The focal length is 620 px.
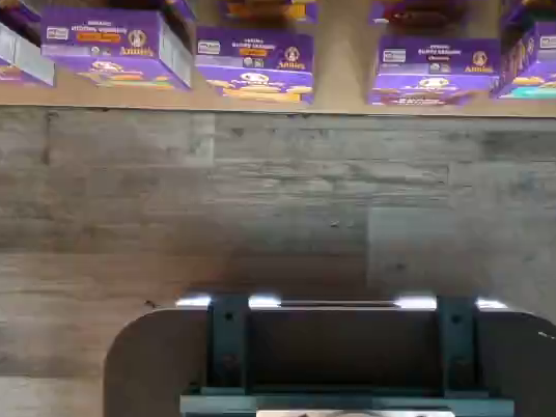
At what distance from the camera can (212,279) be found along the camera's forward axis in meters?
1.03

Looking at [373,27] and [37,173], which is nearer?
[373,27]

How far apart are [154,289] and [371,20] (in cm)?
54.9

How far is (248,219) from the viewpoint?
103.1cm

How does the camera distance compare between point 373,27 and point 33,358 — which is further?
point 33,358

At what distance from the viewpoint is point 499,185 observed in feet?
3.29

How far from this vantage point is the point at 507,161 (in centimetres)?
100.2

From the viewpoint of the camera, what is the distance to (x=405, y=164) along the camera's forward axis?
101.4 centimetres

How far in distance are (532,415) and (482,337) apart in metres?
0.10

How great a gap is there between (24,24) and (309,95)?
1.445 ft

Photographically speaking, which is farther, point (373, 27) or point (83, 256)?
point (83, 256)

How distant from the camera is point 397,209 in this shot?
101.3 centimetres

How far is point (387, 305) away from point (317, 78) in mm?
390

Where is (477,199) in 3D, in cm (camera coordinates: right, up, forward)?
(32.3, 1.4, 100.4)

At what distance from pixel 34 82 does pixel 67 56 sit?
0.22m

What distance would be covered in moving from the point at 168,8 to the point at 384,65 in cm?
34.1

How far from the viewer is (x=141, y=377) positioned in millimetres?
691

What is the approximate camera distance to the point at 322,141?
1.02m

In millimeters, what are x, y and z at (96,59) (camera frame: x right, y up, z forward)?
(-221, 182, 780)

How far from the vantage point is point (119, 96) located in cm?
98.2

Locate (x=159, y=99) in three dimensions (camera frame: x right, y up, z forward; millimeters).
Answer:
(-183, 169, 975)
